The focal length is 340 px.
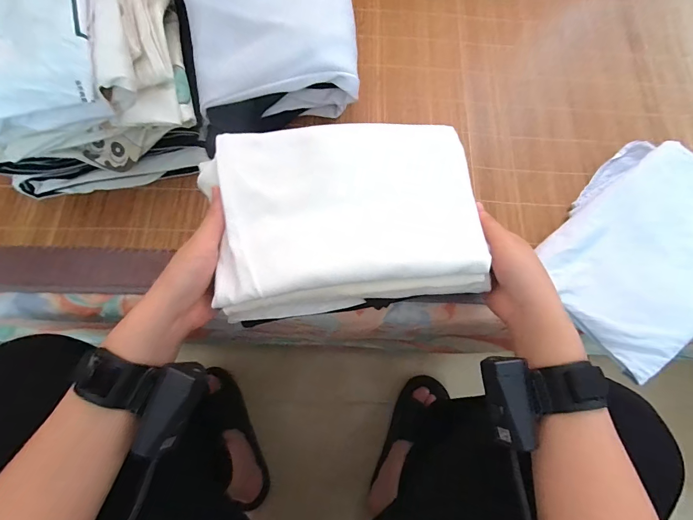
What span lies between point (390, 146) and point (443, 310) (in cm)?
19.3

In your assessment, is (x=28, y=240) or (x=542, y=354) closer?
(x=542, y=354)

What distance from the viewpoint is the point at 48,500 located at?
0.246m

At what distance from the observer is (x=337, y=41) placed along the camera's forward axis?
392 millimetres

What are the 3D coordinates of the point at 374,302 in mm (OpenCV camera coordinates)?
(28, 43, 345)

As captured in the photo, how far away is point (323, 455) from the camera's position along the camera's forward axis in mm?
674

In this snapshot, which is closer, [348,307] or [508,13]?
[348,307]

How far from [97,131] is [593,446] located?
0.523m

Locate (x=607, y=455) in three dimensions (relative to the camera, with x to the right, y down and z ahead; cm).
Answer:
(18.9, 14.2, 24.9)

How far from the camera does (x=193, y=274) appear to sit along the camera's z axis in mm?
284

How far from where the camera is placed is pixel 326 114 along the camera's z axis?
1.534ft

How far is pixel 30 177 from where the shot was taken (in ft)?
1.321

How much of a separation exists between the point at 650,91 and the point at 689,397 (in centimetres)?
58.6

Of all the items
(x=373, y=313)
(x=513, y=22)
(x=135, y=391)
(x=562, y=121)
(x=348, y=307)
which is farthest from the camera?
(x=513, y=22)

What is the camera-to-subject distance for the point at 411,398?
0.667m

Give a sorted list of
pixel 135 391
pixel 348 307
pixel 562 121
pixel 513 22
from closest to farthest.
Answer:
pixel 135 391
pixel 348 307
pixel 562 121
pixel 513 22

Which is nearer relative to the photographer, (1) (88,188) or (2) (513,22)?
(1) (88,188)

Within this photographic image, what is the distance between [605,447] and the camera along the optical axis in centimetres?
25.3

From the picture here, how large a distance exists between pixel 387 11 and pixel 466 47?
0.440 feet

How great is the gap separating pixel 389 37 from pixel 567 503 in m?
0.585

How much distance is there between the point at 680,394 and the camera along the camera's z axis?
0.670m

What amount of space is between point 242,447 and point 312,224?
18.62 inches

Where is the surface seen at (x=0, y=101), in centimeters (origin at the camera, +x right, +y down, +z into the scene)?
(-29.4, -13.5, 29.3)
